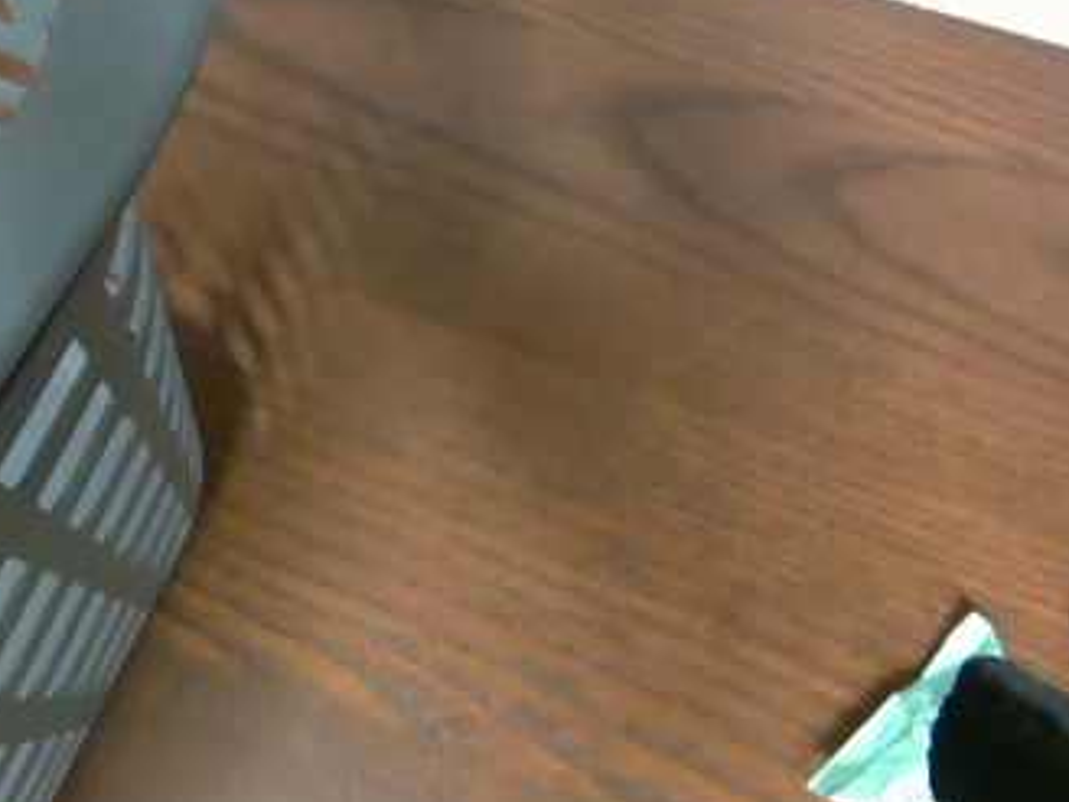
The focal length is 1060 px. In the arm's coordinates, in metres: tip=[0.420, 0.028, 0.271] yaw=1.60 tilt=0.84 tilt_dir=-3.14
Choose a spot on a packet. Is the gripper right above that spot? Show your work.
Packet: pixel (878, 774)
Where the gripper would land: (392, 754)
Offset right in the image ~ 0.164 m
Offset up in the image ~ -0.006 m
Image right, in the arm's axes = (cos(yaw), sin(yaw)) = (cos(1.60), sin(1.60)) = (-0.029, 1.000)
Image up, in the arm's axes = (-sin(yaw), cos(yaw)) = (-1.000, -0.029)
Move = offset right * image right + offset up * image up = 0.164 * (-0.029, 1.000) + (-0.006) * (-1.000, -0.029) = (0.001, 0.164) m
Target = tip + move = (0.420, 0.028) + (0.001, 0.164) = (0.421, 0.192) m
Distance to move = sqrt(0.001**2 + 0.164**2) = 0.164 m
Lined up (within 0.02 m)? 0.164 >= 0.02, so no
